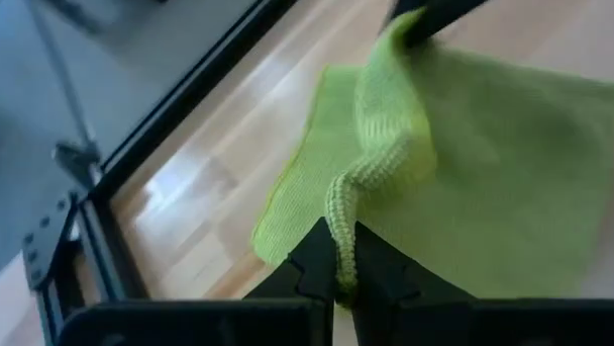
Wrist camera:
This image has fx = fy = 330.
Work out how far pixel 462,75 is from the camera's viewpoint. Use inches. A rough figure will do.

7 inches.

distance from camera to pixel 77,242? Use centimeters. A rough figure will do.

27 centimeters.

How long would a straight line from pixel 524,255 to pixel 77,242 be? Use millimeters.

317 millimeters.

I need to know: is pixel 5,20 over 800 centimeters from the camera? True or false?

False.

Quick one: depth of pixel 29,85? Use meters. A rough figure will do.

2.55 meters.

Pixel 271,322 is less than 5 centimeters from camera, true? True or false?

True.

